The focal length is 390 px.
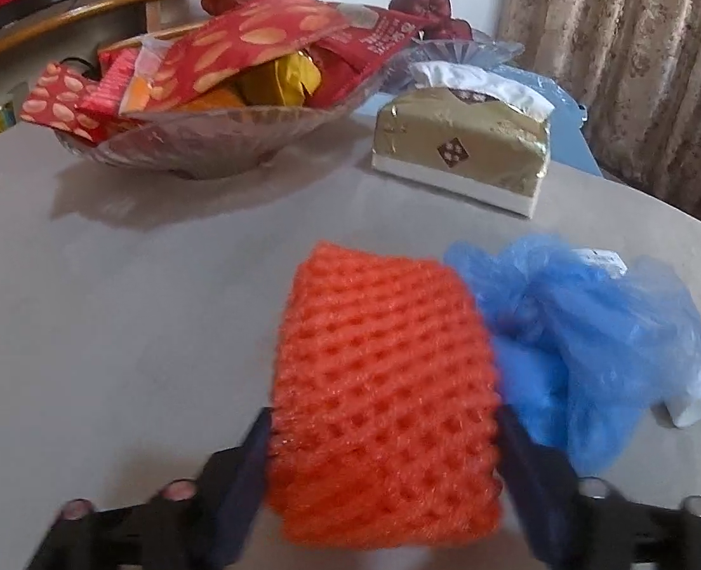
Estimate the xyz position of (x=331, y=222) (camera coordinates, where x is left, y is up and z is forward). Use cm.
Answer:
(1.1, 3.7, 22.9)

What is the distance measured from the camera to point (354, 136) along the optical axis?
32.7 cm

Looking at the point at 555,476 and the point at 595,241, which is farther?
the point at 595,241

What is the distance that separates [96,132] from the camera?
8.00 inches

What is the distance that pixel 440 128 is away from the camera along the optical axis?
0.23 m

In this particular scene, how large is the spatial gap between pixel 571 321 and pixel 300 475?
0.09 meters

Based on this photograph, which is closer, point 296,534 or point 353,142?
point 296,534

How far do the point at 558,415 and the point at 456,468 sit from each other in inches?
1.62

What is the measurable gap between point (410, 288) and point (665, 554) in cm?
11.3

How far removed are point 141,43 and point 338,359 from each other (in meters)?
0.31

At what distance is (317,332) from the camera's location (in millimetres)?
119

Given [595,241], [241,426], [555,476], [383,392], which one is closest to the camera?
[555,476]

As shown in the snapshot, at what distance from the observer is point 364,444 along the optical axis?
0.09m

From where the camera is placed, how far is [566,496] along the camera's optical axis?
6.5 cm

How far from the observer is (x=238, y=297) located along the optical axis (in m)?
0.18

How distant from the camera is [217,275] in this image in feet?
0.64

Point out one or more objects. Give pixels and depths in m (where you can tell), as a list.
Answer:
- gold tissue box [463, 145]: 0.232 m
- grey table [68, 354]: 0.152 m
- orange foam fruit net [382, 386]
- crumpled blue plastic bag [583, 328]: 0.107 m

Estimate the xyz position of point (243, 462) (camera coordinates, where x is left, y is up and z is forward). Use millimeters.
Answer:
(26, -41, 83)
